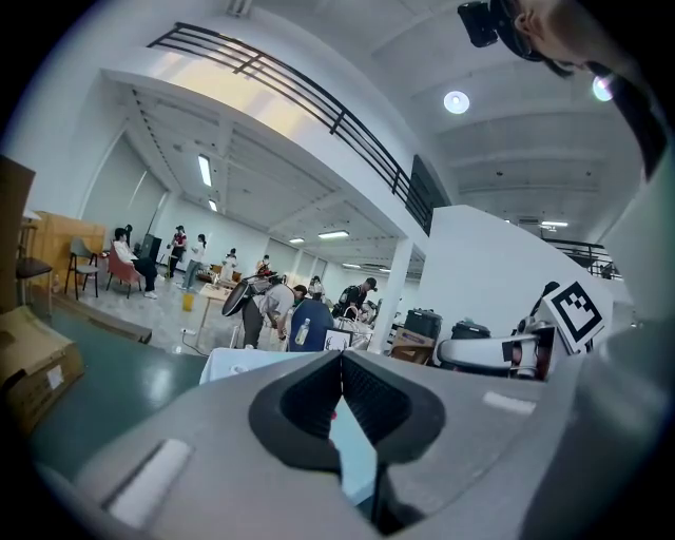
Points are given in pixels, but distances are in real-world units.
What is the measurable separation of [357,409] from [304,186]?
3002 millimetres

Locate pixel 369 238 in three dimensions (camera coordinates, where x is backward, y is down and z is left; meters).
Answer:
(-4.038, -0.853, -0.789)

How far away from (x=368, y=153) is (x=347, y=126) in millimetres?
534

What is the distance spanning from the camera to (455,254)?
2.792 metres

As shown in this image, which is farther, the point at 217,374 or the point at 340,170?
the point at 340,170

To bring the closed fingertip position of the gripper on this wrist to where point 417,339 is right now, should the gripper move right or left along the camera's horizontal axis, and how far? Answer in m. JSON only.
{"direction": "right", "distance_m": 1.188}

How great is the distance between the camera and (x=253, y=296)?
160.3cm

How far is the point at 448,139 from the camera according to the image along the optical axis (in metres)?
2.900

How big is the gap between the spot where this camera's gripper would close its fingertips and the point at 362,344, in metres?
0.512

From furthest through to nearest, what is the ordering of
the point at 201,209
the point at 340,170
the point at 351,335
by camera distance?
the point at 201,209 > the point at 340,170 > the point at 351,335

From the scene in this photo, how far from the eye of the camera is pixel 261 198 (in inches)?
135.57

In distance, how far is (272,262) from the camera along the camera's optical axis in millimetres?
4541

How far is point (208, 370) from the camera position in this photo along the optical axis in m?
0.433

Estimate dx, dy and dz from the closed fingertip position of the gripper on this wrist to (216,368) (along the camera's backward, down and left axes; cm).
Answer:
(-28.4, 26.1, 40.4)

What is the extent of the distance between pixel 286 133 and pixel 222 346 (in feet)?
8.981

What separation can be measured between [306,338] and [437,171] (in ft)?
15.397

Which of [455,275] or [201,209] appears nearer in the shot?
[455,275]

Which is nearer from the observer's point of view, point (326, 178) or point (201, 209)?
point (326, 178)

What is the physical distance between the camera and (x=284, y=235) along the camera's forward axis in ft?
15.546

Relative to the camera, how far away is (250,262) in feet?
15.117

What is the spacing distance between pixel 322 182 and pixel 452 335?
10.162 feet

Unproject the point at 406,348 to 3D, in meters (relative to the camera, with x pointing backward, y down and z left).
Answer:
(-1.675, 0.897, -0.785)

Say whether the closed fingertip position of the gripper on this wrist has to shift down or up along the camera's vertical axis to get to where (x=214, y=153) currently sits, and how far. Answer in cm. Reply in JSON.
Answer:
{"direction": "up", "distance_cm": 194.2}

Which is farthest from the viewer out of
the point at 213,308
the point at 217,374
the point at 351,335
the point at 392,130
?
the point at 213,308

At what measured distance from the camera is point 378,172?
2342 mm

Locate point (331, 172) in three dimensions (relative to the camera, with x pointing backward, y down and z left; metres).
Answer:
(-1.724, -1.189, 0.089)

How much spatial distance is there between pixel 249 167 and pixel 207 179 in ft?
3.237
